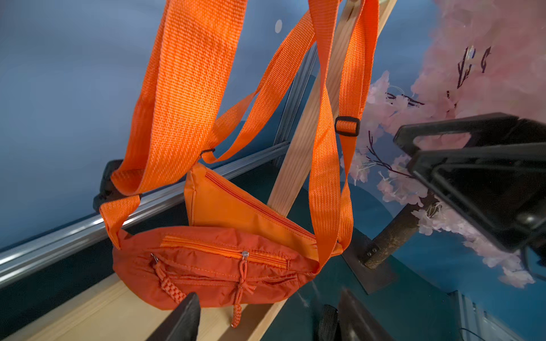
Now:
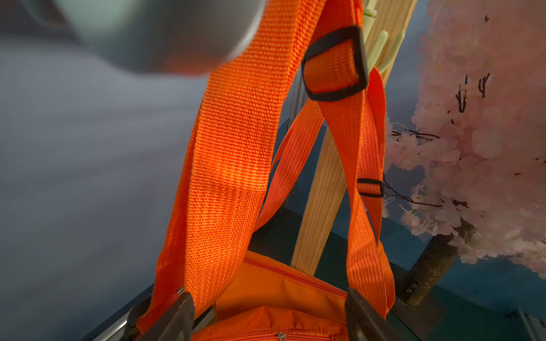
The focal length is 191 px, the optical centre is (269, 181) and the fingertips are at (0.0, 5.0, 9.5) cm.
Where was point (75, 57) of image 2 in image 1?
out of view
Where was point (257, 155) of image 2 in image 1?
[232, 6]
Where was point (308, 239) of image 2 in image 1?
[286, 180]
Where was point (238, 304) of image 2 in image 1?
[211, 224]
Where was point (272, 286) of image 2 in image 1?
[247, 218]
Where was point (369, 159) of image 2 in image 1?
[352, 94]
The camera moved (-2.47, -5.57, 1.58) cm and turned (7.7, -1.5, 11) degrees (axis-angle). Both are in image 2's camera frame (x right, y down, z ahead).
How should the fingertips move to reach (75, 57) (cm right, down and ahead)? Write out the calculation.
In image 1: out of view, so can't triangulate
Depth by eye ≈ 18.4 cm
Right of the camera ≈ -18.7 cm
Down from the camera ≈ -11.3 cm
Offset = (right, down, depth) - fingertips = (-18.7, -11.3, 18.4) - (0.0, 5.0, 9.5) = (-18.7, -16.3, 8.9) cm
Between the fingers? no
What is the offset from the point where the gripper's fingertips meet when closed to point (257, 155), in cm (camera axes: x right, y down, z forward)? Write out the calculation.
In image 1: (232, 6)
Lens distortion: small, but non-square pixels can throw off triangulation
Depth by eye ≈ 8.9 cm
Right of the camera = (x - centre x) × depth / focal length = (257 - 269) × 8.9 / 191 = -0.6 cm
Down from the camera = (y - centre y) × depth / focal length = (155 - 181) × 8.9 / 191 = -1.2 cm
Offset = (right, down, depth) - fingertips = (-0.6, -1.2, 8.9) - (0.0, 5.0, 9.5) = (-0.6, -6.2, -0.6) cm
Between the fingers? no
